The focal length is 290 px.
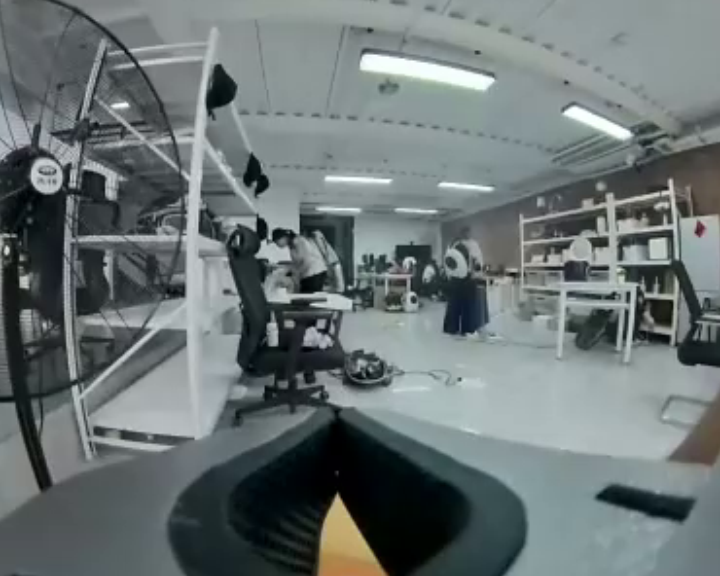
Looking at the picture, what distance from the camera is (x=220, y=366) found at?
201.9 centimetres

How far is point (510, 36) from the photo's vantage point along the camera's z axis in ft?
6.475

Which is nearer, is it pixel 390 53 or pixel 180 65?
pixel 180 65

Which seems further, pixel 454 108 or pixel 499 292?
pixel 499 292

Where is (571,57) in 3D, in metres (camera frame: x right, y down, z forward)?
(2.171, -2.214, 2.115)

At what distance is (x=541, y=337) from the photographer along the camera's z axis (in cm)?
395.0

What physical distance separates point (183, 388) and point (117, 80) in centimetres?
180.8

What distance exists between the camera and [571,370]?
2.552 metres

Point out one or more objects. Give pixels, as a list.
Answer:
- orange cushion (345, 549)

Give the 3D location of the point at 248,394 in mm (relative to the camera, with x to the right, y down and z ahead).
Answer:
(-798, 785, 1991)

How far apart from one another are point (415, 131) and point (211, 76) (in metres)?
3.598

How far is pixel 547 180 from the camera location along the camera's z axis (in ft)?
17.364

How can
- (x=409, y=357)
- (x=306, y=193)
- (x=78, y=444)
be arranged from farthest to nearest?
1. (x=306, y=193)
2. (x=409, y=357)
3. (x=78, y=444)

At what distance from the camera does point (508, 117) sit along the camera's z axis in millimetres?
3458

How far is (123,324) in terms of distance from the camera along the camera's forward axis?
1.038 m

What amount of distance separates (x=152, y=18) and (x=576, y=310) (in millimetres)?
6035

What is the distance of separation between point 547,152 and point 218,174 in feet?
17.678

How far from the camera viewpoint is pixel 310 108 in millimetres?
3366
